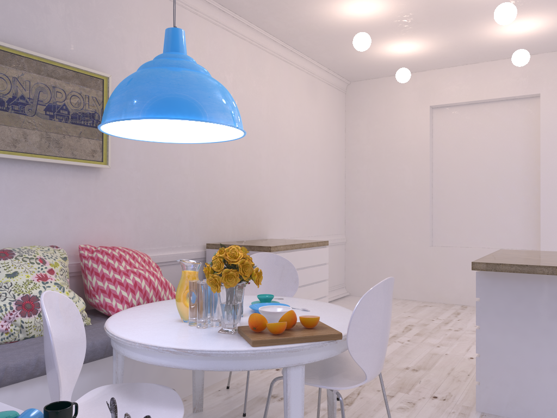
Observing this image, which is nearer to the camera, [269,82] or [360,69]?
[269,82]

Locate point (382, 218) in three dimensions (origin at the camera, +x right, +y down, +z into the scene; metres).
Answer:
(1.38, 0.13, 6.41)

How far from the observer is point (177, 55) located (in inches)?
71.9

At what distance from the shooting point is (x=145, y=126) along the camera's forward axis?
2101 millimetres

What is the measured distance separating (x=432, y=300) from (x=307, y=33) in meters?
3.55

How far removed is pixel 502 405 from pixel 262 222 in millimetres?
2851

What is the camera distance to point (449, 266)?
596cm

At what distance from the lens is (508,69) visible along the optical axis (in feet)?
18.5

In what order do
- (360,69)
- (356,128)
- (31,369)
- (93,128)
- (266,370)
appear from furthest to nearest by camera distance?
(356,128)
(360,69)
(266,370)
(93,128)
(31,369)

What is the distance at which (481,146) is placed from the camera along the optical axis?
591cm

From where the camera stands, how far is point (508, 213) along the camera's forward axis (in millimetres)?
5738

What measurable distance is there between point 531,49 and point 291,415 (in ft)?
17.0

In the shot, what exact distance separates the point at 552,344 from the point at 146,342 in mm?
2062

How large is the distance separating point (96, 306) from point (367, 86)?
4903 mm

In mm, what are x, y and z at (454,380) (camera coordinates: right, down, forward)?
(1163, 1134, 3188)

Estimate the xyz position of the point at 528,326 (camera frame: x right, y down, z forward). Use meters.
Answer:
(1.33, 0.62, 2.56)

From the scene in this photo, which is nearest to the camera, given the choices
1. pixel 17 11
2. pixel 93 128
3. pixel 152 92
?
pixel 152 92

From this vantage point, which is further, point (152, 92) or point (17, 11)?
point (17, 11)

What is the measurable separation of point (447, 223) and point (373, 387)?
11.6 feet

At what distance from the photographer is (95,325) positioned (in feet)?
8.59

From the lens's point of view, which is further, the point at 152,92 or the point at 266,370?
the point at 266,370

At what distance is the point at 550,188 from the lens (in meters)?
5.40

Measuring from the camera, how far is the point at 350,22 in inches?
182
